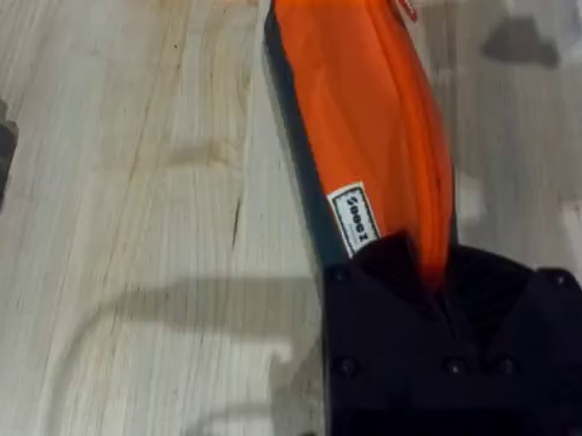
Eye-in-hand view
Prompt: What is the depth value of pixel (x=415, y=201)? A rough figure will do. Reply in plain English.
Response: The z-distance from the camera to pixel (x=415, y=201) is 177 millimeters.

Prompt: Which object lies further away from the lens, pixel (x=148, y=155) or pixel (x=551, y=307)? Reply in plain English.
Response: Between pixel (x=148, y=155) and pixel (x=551, y=307), the one lying at greater depth is pixel (x=148, y=155).

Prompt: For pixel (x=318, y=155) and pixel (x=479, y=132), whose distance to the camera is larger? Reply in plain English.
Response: Ranking pixel (x=318, y=155) and pixel (x=479, y=132) by depth, the farther comes out as pixel (x=479, y=132).

